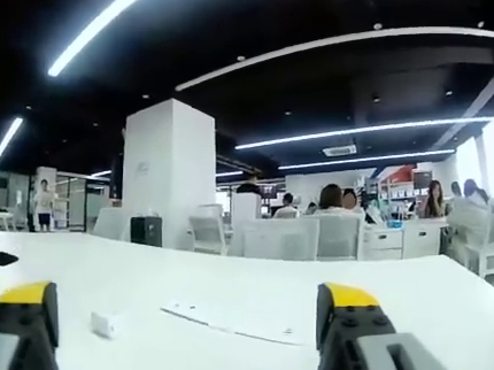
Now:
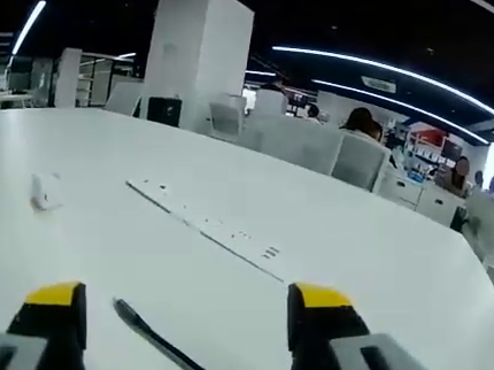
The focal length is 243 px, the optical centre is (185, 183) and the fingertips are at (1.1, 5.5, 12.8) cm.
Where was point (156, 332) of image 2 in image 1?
out of view
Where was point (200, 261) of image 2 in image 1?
[245, 349]
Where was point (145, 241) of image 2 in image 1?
[202, 347]
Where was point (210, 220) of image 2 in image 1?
[237, 322]
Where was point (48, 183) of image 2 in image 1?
[111, 319]
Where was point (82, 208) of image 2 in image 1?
[140, 333]
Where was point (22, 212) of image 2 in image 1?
[91, 341]
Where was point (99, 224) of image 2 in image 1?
[162, 342]
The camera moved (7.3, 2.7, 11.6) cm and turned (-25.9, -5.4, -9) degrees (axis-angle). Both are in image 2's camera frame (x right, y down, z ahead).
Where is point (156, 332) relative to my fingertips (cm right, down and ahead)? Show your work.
Same point in image 1: out of view, so can't triangulate
Depth by eye ~ 14.4 cm
Right of the camera ~ -2.0 cm
Down from the camera ~ 10.3 cm
From the fingertips = (right, down, depth) - fingertips = (-2.0, 10.3, 14.4) - (1.1, 5.5, 12.8) = (-3.1, 4.8, 1.6) cm
Between the fingers? no
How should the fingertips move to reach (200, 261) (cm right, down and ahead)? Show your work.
Same point in image 1: (245, 349)
Lens distortion: too large to triangulate
Depth by eye ~ 23.2 cm
Right of the camera ~ 1.5 cm
Down from the camera ~ 7.7 cm
From the fingertips = (right, down, depth) - fingertips = (1.5, 7.7, 23.2) - (1.1, 5.5, 12.8) = (0.4, 2.2, 10.4) cm
Between the fingers? no
